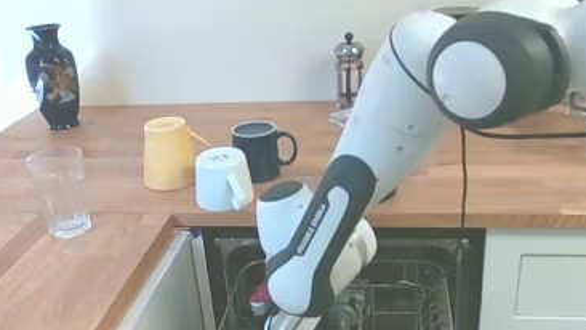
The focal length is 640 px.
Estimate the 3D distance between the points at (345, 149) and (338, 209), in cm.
7.0
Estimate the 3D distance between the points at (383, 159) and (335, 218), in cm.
9.2
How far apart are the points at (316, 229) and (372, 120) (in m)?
0.150
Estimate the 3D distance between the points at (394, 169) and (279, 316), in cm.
33.6
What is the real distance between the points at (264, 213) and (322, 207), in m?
0.173
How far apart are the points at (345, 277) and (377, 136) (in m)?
0.219
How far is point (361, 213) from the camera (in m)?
0.737
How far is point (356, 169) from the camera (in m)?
0.718
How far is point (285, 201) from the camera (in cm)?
89.6
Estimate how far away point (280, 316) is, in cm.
94.6
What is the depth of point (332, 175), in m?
0.735
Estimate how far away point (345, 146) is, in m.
0.736
